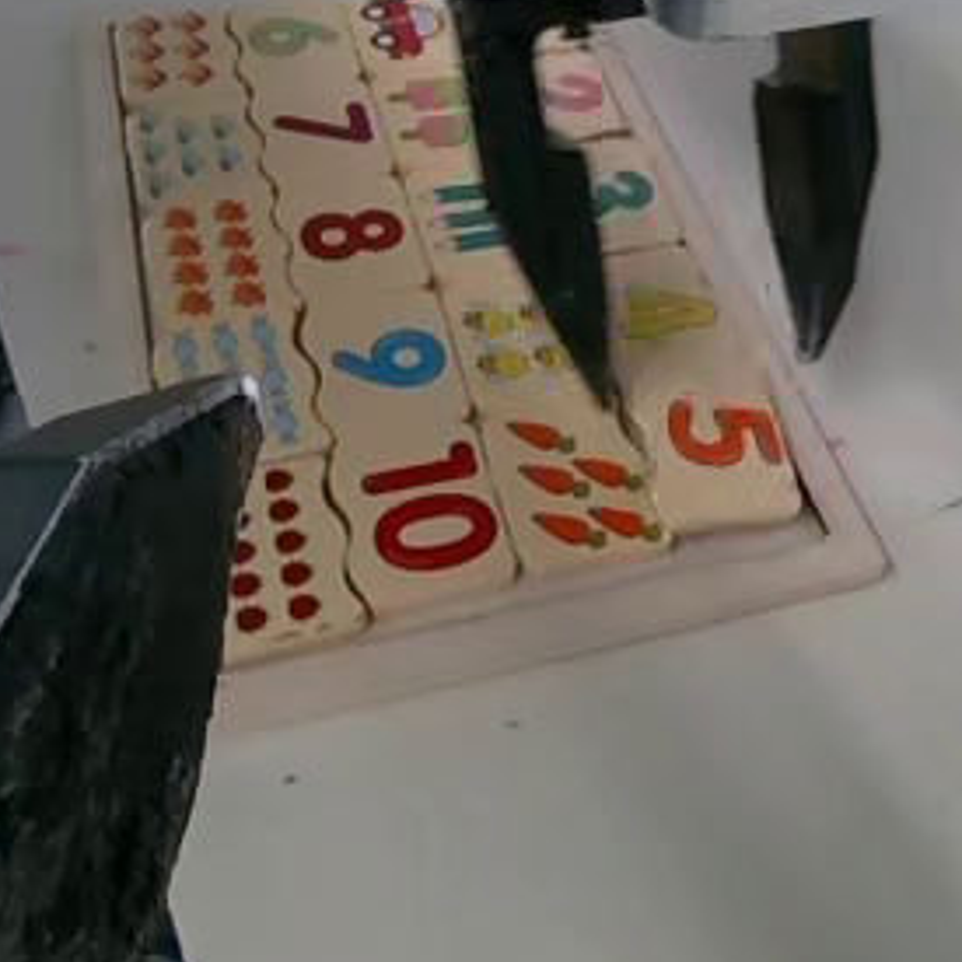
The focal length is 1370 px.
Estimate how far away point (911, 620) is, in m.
0.237
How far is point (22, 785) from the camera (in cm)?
6.4
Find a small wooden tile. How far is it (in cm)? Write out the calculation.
Pixel: (418, 505)
Opposite edges: (350, 529), (493, 495)
Span in the image = sqrt((493 - 350)^2 + (529 - 495)^2) = 147 px
True span: about 2.6 cm
Depth = focal length * true span / span in the image = 1370 * 2.6 / 147 = 24.2 cm
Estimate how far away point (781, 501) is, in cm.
24.9
